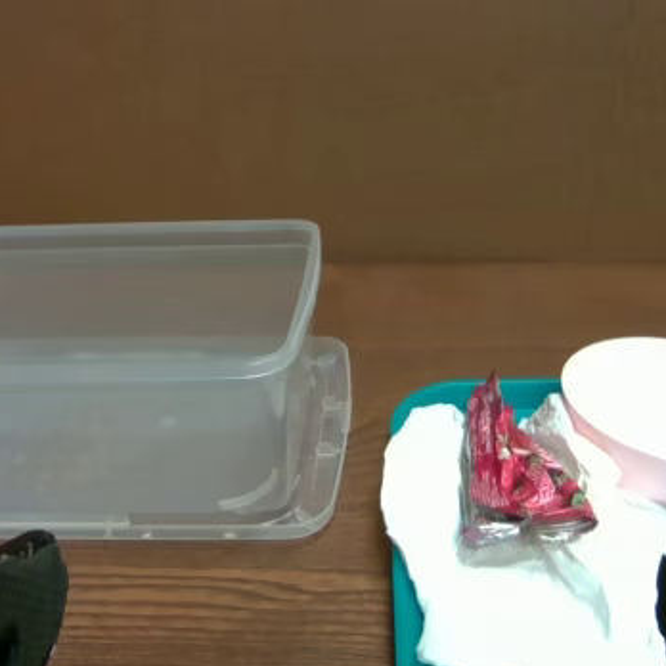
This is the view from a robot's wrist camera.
relative position of the white napkin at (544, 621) wrt fingertips in gripper coords
Right: 0.074 m, then down: 0.141 m, then forward: 0.109 m

how far is the red snack wrapper away from the gripper tips
0.221 m

